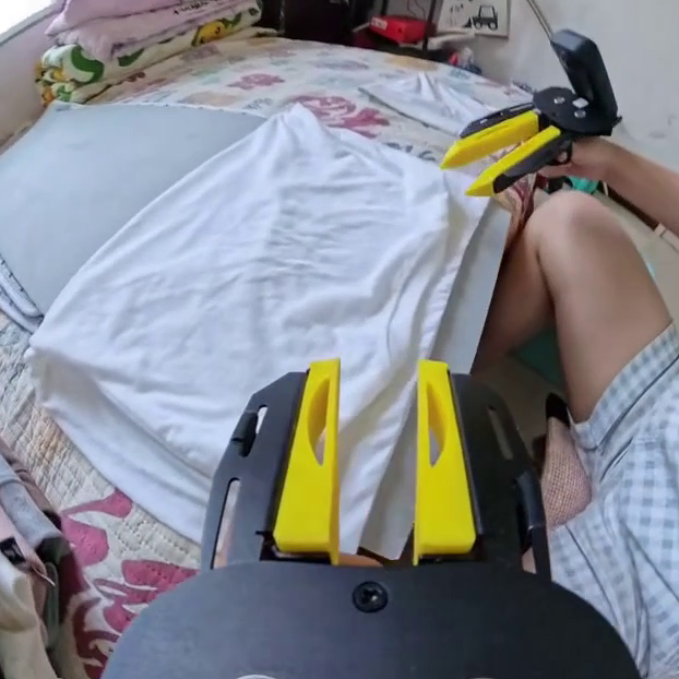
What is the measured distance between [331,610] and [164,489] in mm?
240

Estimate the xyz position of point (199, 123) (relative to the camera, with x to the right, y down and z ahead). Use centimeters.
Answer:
(-28.7, -42.2, 49.2)

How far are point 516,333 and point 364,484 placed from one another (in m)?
0.512

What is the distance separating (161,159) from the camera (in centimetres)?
42.4

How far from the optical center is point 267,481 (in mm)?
74

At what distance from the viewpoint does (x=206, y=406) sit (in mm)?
234

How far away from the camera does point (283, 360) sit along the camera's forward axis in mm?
262

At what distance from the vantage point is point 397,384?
263mm

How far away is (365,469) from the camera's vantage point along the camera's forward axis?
22.4cm

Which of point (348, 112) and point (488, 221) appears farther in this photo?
point (348, 112)

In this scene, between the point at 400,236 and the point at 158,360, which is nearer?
the point at 158,360

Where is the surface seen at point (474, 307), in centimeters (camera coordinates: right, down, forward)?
(14.6, -3.6, 31.4)

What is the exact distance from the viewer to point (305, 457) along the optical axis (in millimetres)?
80

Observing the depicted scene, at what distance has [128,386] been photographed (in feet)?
0.790

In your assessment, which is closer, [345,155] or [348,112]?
[345,155]

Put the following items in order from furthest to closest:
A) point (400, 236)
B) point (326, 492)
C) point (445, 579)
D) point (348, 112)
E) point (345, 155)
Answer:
point (348, 112)
point (345, 155)
point (400, 236)
point (326, 492)
point (445, 579)

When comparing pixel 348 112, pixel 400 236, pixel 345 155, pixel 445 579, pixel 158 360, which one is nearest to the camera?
pixel 445 579

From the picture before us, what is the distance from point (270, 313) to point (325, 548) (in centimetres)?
24.2

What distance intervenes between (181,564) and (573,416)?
0.562 meters

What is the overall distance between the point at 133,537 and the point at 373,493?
212 mm

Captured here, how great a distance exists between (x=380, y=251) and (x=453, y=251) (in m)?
0.090

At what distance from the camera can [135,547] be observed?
0.634ft

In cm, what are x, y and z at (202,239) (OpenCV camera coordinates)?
(-15.9, -11.5, 32.9)
